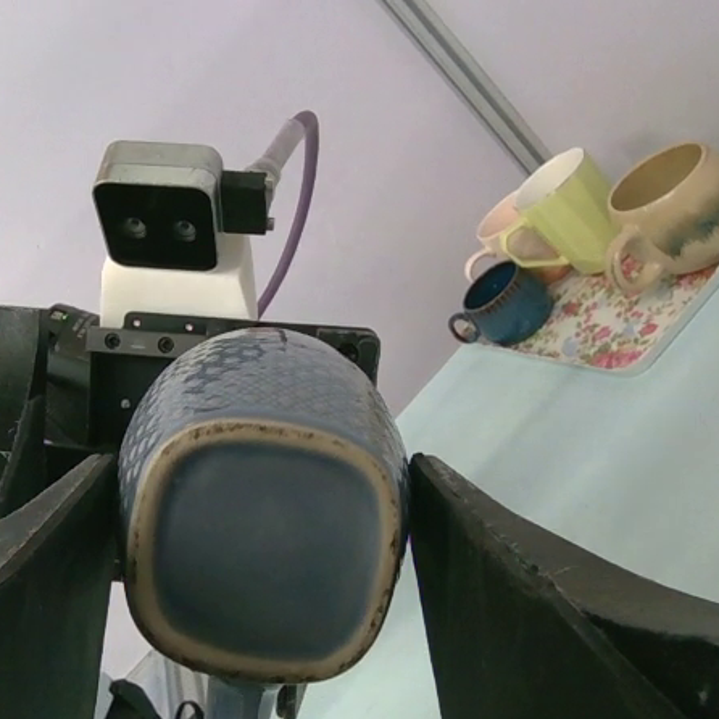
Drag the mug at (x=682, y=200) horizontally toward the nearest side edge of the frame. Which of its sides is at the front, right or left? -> Right
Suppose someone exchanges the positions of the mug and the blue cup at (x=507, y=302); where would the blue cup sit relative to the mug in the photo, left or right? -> Right
